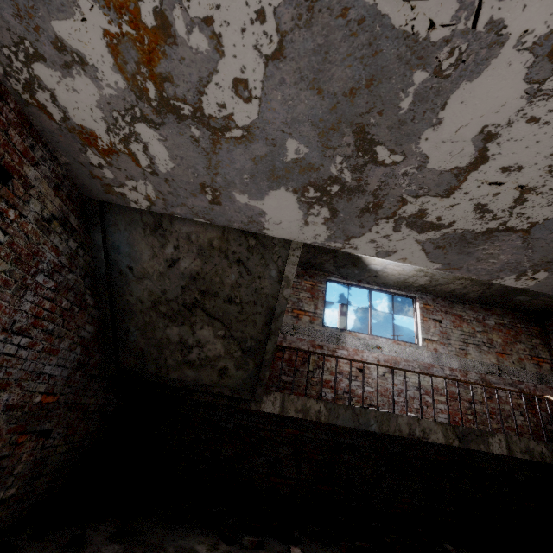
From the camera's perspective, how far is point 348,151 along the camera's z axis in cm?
198

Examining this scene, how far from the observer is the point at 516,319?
768 centimetres

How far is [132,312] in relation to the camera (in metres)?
3.77

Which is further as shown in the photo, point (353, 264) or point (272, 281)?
point (353, 264)

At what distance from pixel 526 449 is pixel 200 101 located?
273 inches

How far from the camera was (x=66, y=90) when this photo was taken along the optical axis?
75.0 inches

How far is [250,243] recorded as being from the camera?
3.21m

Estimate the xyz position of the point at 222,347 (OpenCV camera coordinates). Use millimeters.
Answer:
(-777, 1026, 3980)

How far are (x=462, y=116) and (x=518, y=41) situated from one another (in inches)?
14.6

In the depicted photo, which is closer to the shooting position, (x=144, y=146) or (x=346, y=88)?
(x=346, y=88)

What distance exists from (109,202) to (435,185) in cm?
322

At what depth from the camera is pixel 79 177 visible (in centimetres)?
271

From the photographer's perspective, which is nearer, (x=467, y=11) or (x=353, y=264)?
(x=467, y=11)

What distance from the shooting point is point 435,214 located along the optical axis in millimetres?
2385

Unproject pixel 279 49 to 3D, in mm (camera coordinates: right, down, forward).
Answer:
(16, -1225, 1493)

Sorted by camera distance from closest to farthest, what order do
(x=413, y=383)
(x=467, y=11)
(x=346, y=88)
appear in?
(x=467, y=11) < (x=346, y=88) < (x=413, y=383)

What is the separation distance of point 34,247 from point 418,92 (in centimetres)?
319

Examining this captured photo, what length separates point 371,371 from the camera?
6566mm

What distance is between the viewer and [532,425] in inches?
256

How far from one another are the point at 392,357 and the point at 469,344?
2.22 m

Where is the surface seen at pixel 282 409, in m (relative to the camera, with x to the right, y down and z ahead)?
(0.11, 2.17, 4.52)

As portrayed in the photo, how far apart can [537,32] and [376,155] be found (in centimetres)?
89

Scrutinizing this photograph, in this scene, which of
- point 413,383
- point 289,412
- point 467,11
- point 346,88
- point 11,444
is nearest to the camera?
point 467,11
